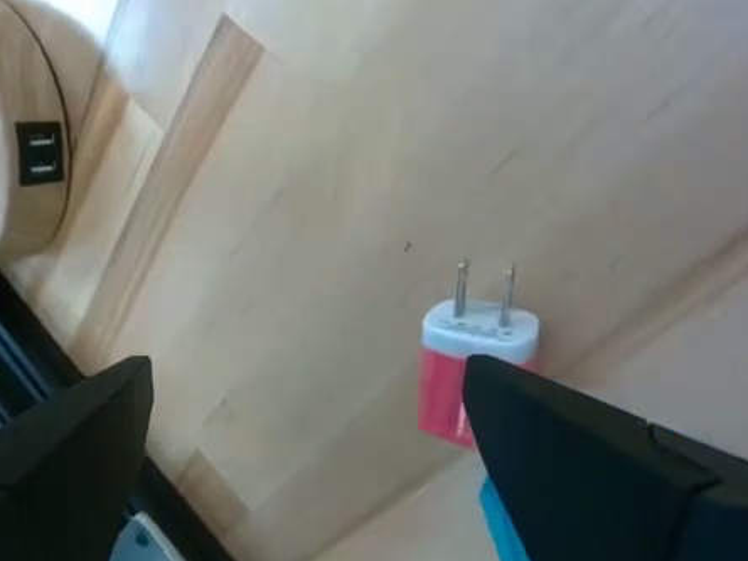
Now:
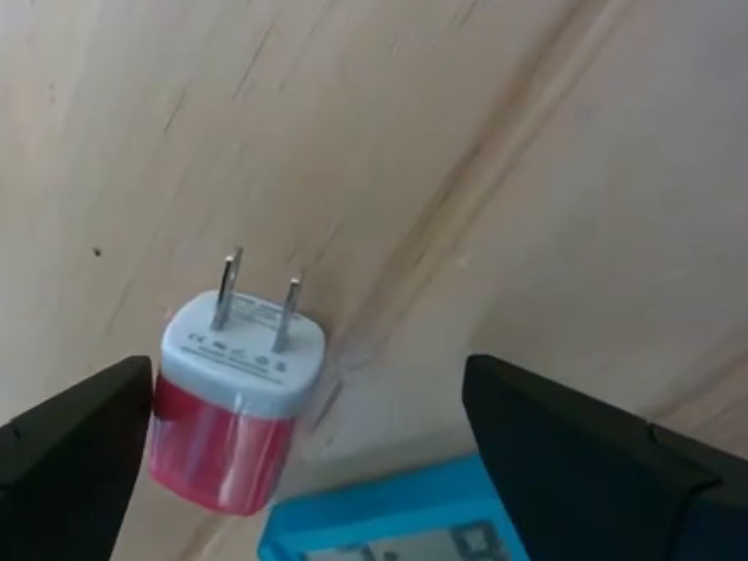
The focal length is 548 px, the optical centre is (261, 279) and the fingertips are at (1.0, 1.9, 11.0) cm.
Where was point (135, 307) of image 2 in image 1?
[422, 291]
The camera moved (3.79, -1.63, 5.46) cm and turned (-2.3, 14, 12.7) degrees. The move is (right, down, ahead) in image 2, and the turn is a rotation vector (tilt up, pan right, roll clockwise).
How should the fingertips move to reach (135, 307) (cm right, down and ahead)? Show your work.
In image 1: (422, 291)
Lens distortion: small
With the camera's turn undone = (422, 291) rotated by (2.3, -14, -12.7) degrees = (281, 249)
Parallax in x = 281 - 135 = 146 px
Pixels from centre = 281 - 261 = 20 px
Depth = (focal length * move right - pixels from centre * move ahead) / parallax = (548 * 3.79 - 20 * 5.46) / 146 = (2076.92 - 109.2) / 146 = 1967.72 / 146 = 13.5 cm
Right of the camera = (x - centre x) * depth / focal length = (135 - 261) * 13.5 / 548 = -3.1 cm
Down from the camera = (y - centre y) * depth / focal length = (307 - 279) * 13.5 / 548 = 0.7 cm
Offset = (right, down, depth) - fingertips = (-3.1, 0.7, 13.5) - (1.0, 1.9, 11.0) = (-4.1, -1.2, 2.5) cm
Would the fingertips close on that exact spot? no
